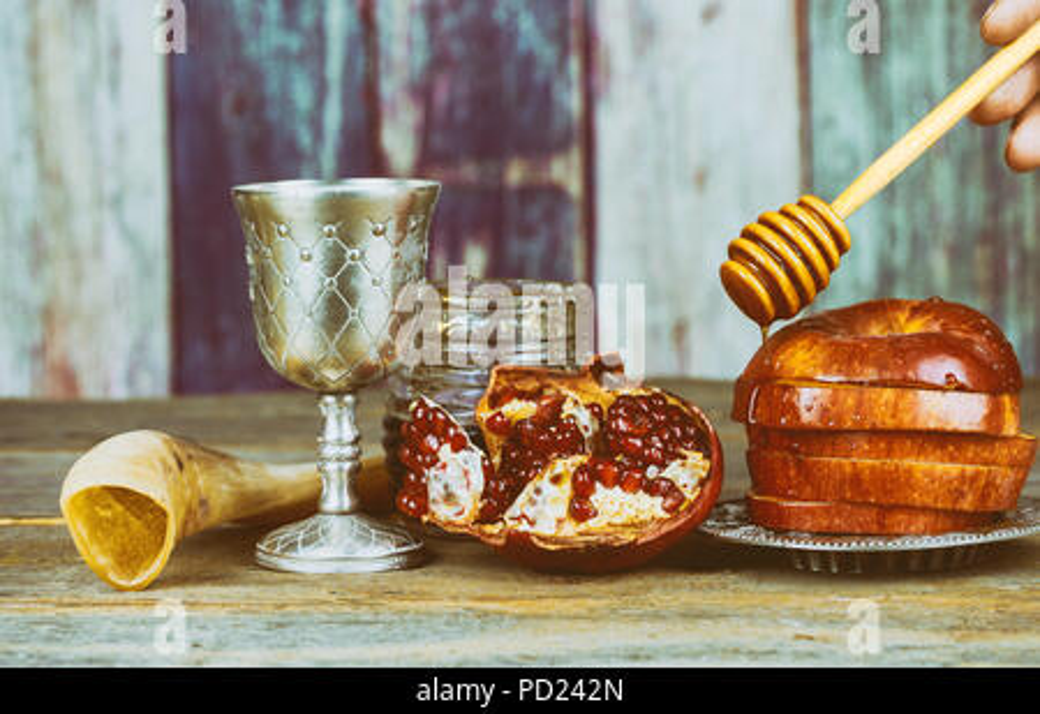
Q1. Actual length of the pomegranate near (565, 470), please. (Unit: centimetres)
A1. 10.9 cm.

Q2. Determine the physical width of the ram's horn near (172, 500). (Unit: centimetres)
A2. 4.8 cm.

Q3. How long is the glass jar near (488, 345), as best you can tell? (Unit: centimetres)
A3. 8.6 cm.

